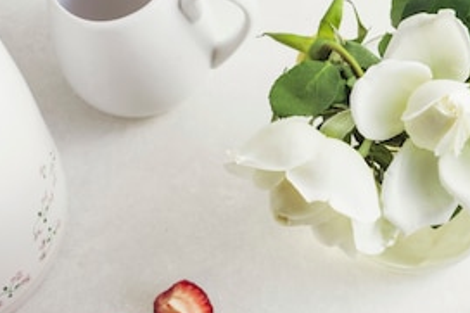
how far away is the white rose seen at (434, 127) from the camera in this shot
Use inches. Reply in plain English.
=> Its depth is about 28.8 inches.
